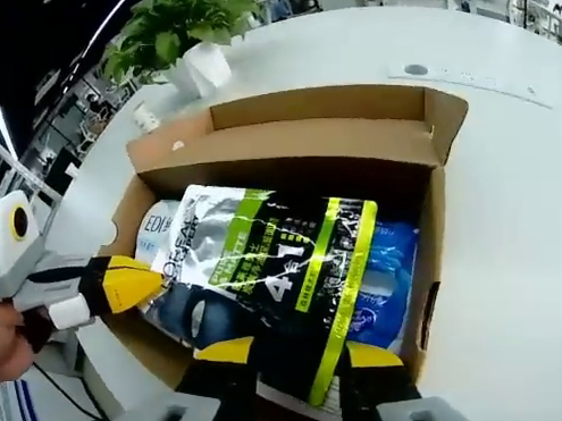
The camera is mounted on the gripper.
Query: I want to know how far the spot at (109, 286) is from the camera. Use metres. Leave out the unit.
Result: 0.124
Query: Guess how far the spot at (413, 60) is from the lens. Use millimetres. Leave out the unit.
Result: 302
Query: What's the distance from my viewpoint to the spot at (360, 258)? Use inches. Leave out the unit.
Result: 4.6
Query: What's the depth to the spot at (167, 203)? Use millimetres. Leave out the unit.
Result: 228
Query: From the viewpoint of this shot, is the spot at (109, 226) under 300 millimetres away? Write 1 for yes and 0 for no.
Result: 0
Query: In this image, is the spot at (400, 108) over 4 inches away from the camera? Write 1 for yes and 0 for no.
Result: 1
